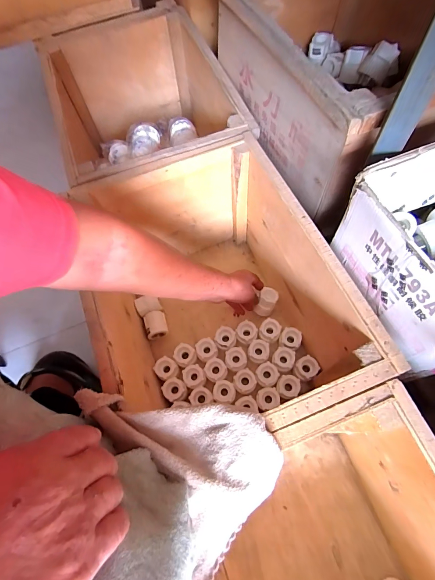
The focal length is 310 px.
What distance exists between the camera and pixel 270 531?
489 millimetres

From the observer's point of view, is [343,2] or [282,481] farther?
[343,2]

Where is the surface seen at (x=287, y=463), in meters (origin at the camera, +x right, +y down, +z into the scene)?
(0.119, 0.296, 0.522)

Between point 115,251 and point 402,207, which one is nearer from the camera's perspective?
point 115,251

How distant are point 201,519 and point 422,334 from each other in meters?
0.299

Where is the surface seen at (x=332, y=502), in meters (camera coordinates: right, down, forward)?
(0.186, 0.344, 0.494)

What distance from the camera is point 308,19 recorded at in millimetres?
619

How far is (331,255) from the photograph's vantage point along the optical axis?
15.28 inches

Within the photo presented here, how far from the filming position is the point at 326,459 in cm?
51.9

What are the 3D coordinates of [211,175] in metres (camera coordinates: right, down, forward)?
(-0.010, -0.198, 0.531)

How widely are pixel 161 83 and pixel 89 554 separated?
898mm

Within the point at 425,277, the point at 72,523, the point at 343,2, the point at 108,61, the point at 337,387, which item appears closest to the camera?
the point at 72,523

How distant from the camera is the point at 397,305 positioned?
342 millimetres

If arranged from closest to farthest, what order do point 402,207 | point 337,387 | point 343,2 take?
1. point 337,387
2. point 402,207
3. point 343,2

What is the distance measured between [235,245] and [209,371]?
11.65 inches

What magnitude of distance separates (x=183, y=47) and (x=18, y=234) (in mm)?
702

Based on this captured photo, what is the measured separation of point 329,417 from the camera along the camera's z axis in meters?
0.309

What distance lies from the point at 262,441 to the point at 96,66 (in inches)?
32.82

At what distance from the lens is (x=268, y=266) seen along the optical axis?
26.01 inches

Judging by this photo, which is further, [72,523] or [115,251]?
[115,251]

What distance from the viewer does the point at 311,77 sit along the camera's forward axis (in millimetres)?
364

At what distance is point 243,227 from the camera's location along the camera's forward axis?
0.645m

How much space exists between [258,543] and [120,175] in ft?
2.012
